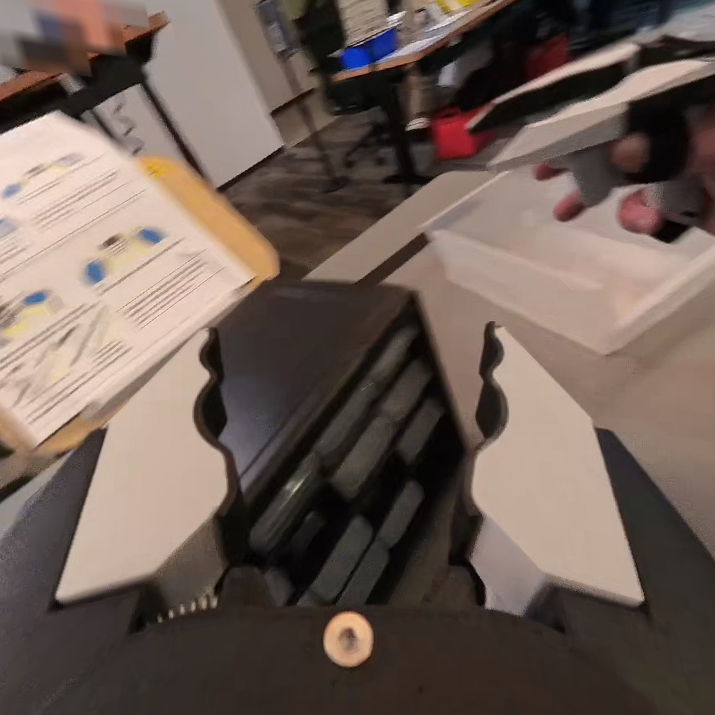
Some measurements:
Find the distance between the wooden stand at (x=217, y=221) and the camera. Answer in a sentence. It's 19.5 inches away.
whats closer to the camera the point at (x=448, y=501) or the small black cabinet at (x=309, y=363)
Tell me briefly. the small black cabinet at (x=309, y=363)
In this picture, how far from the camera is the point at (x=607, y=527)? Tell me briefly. Maybe 2.6 inches.
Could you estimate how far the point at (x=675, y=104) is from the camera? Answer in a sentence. That's 7.6 inches.
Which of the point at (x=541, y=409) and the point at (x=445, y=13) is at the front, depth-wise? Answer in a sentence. The nearer one is the point at (x=541, y=409).
